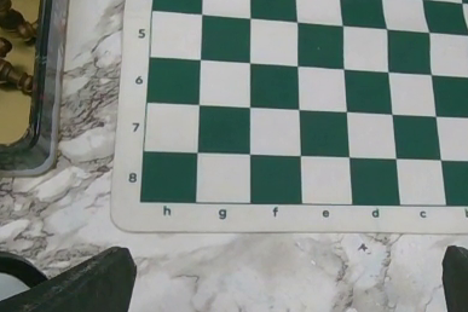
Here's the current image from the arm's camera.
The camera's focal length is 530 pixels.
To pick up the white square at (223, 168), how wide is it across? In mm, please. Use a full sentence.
The physical width of the white square at (223, 168) comes out to 36mm.
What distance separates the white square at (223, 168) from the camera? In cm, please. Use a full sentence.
In camera coordinates, the white square at (223, 168) has a depth of 37cm.
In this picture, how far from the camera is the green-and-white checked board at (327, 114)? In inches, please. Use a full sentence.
The green-and-white checked board at (327, 114) appears at a camera distance of 16in.
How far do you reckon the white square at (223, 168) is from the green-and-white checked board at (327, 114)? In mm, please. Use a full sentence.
Taking depth into account, the white square at (223, 168) and the green-and-white checked board at (327, 114) are 90mm apart.
